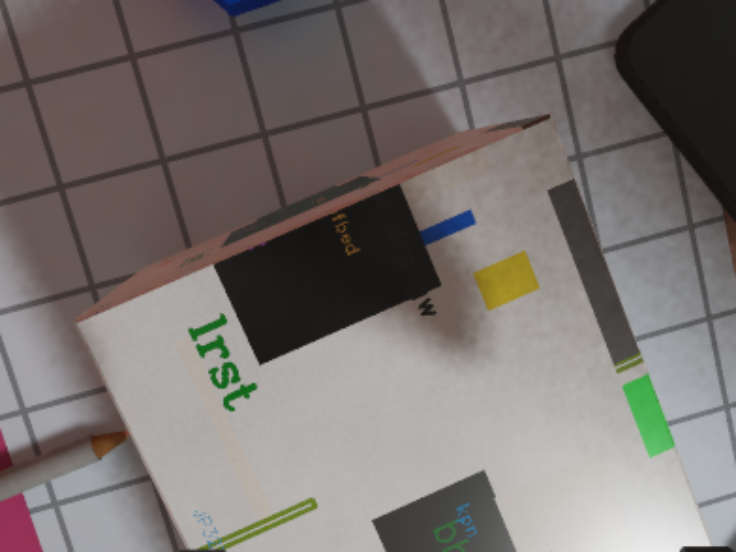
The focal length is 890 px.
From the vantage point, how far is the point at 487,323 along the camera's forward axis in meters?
0.18

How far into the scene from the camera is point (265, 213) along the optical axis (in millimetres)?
272

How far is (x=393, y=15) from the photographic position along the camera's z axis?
26.9cm

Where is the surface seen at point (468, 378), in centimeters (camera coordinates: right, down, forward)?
(2.1, 2.1, 18.6)

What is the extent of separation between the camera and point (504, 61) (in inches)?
10.78

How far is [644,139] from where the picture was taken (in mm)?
281

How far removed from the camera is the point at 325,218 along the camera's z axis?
17.9 centimetres

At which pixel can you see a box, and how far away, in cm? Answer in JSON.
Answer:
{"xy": [423, 459], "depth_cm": 18.8}

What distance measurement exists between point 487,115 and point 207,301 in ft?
0.43

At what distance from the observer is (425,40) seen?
0.888ft

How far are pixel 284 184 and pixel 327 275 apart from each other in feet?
0.32

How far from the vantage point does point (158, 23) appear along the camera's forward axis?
262mm

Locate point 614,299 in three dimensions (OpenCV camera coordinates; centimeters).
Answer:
(5.2, 0.5, 18.8)
